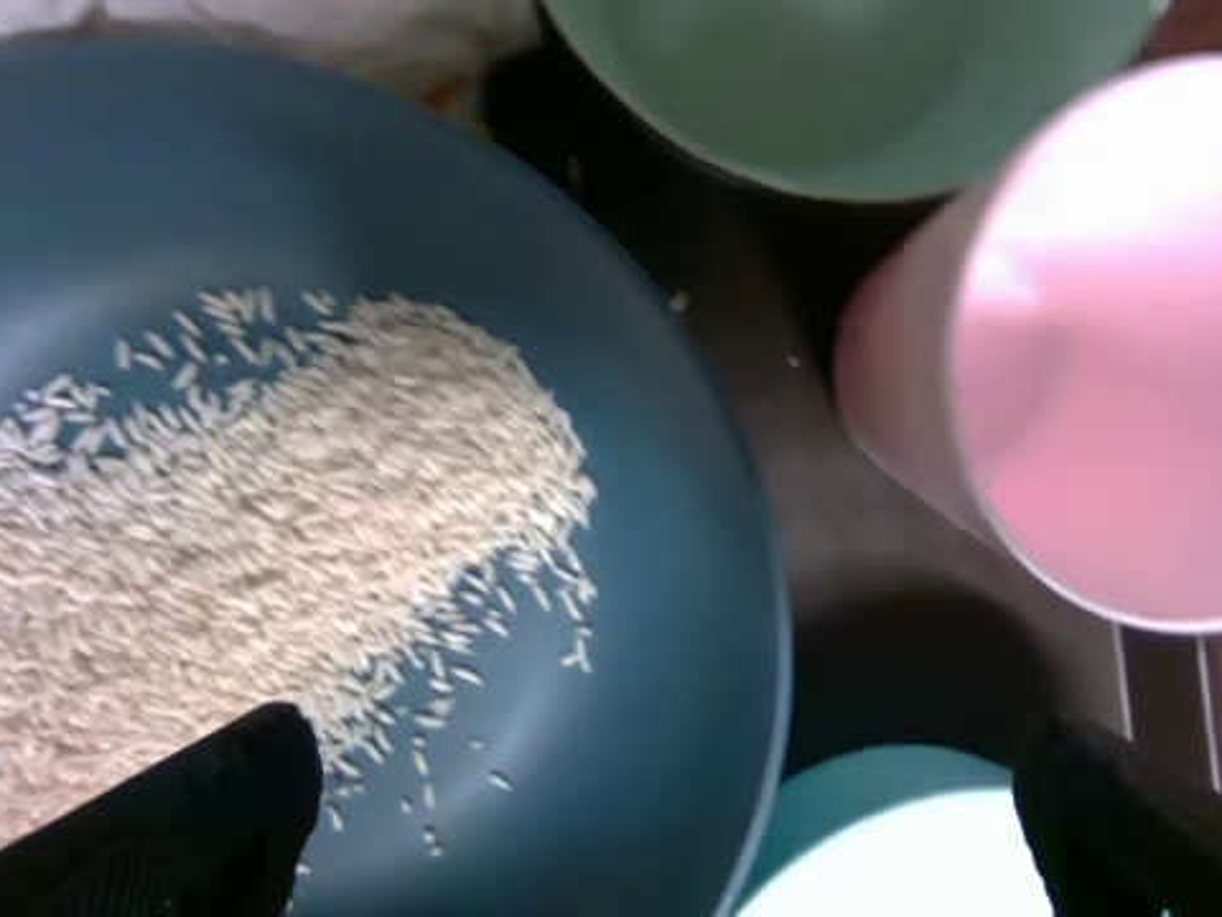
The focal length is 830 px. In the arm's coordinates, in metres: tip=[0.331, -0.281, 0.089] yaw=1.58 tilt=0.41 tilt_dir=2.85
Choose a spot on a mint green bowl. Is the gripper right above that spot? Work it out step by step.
Mint green bowl: pixel (849, 100)
Spot straight below the gripper: (608, 587)
Error right in the picture ≈ 0.053 m
Error up in the picture ≈ 0.109 m
Picture right, in the arm's axes = (cos(yaw), sin(yaw)) = (cos(1.58), sin(1.58)) = (-0.009, 1.000)
Picture up, in the arm's axes = (-sin(yaw), cos(yaw)) = (-1.000, -0.009)
Move = error right × picture right + error up × picture up = 0.053 × (-0.009, 1.000) + 0.109 × (-1.000, -0.009) = (-0.109, 0.052) m
Target = tip + move = (0.331, -0.281) + (-0.109, 0.052) = (0.222, -0.229) m
Distance to move = √((-0.109)² + 0.052²) = 0.121 m
Lined up (within 0.02 m)? 0.121 ≥ 0.02, so no
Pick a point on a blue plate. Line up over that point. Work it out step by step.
Blue plate: pixel (85, 179)
Spot straight below the gripper: (608, 587)
Error right in the picture ≈ -0.094 m
Error up in the picture ≈ 0.080 m
Picture right, in the arm's axes = (cos(yaw), sin(yaw)) = (cos(1.58), sin(1.58)) = (-0.009, 1.000)
Picture up, in the arm's axes = (-sin(yaw), cos(yaw)) = (-1.000, -0.009)
Move = error right × picture right + error up × picture up = -0.094 × (-0.009, 1.000) + 0.080 × (-1.000, -0.009) = (-0.079, -0.095) m
Target = tip + move = (0.331, -0.281) + (-0.079, -0.095) = (0.252, -0.376) m
Distance to move = √((-0.079)² + (-0.095)²) = 0.124 m
Lined up before moving (within 0.02 m)? 0.124 ≥ 0.02, so no
